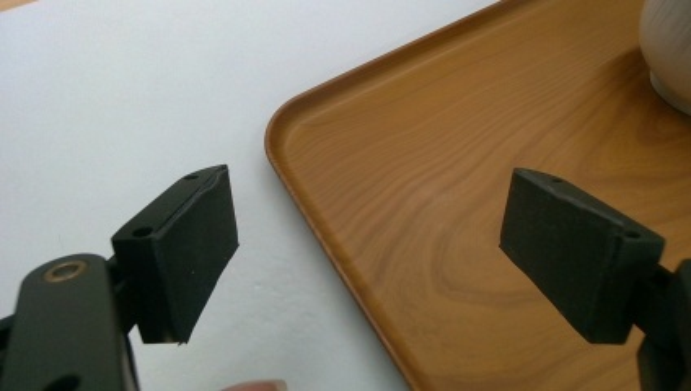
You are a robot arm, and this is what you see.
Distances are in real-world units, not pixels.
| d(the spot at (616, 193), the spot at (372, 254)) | 127 mm |
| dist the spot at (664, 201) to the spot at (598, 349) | 85 mm |
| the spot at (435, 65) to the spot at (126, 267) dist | 210 mm |
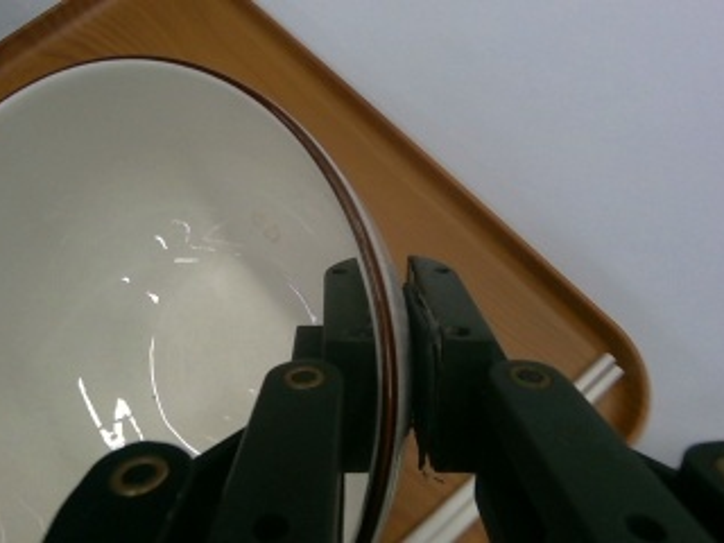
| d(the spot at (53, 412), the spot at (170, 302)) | 53 mm |
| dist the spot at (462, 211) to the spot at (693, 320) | 108 mm |
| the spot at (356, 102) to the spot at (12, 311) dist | 179 mm |
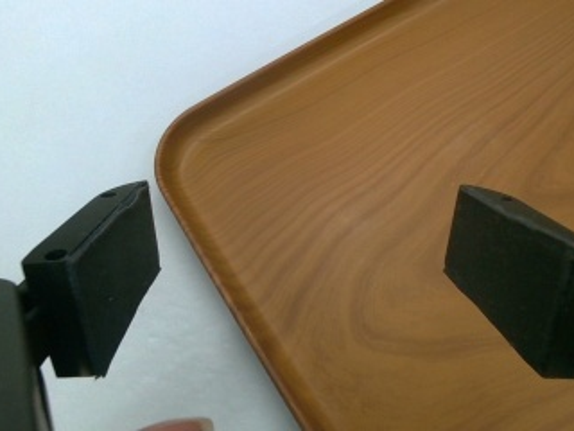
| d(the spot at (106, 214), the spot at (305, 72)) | 151 mm |
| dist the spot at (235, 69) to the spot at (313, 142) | 67 mm |
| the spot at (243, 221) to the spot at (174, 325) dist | 52 mm |
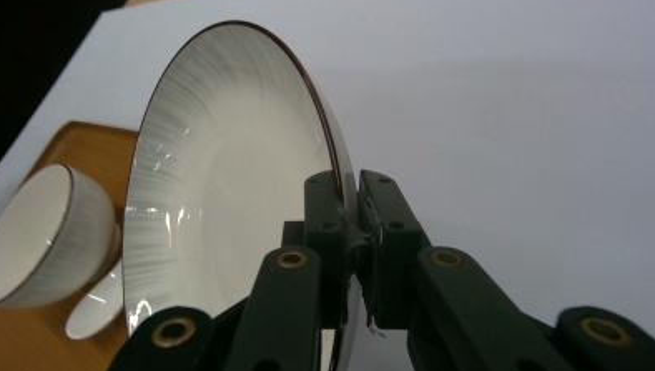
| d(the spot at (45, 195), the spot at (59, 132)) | 242 mm |
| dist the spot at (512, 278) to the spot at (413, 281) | 120 mm |
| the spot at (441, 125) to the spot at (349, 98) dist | 74 mm |
